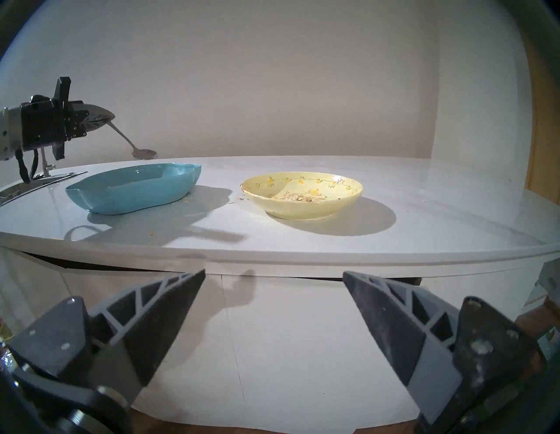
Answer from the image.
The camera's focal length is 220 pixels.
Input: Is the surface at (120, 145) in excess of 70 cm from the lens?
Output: yes
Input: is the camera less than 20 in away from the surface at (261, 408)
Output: yes
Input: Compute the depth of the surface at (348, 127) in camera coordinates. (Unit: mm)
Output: 1111 mm
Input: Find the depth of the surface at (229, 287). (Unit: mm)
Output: 244 mm
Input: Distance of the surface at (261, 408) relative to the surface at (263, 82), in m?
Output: 1.23 m
